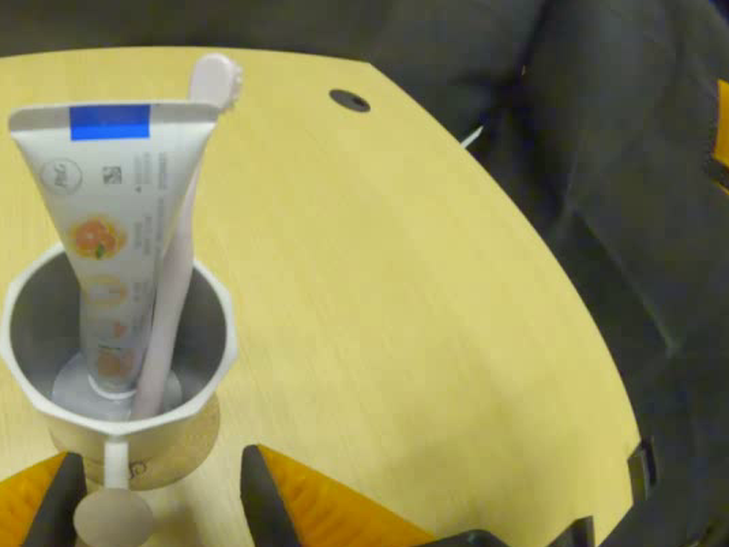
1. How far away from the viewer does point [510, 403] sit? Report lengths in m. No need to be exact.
Roughly 0.39 m.
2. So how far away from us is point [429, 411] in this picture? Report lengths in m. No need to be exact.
0.33 m, roughly.
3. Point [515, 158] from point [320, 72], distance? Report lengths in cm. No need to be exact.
Close to 44 cm.
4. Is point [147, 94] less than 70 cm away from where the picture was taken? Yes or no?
Yes.
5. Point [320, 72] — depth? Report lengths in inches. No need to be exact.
Its depth is about 24 in.
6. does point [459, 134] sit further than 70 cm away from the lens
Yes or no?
Yes.
